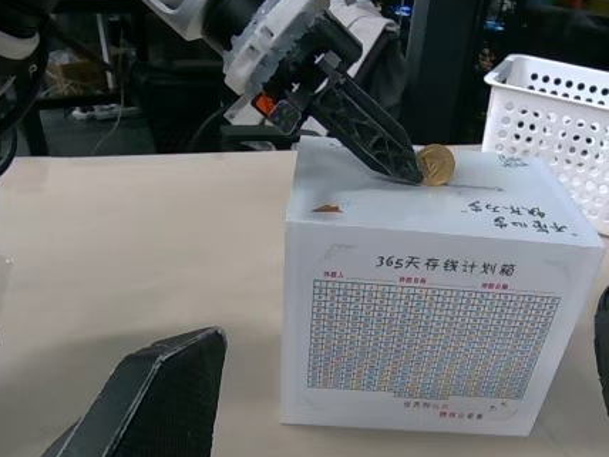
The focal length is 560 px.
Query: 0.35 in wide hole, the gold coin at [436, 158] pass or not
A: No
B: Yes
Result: A
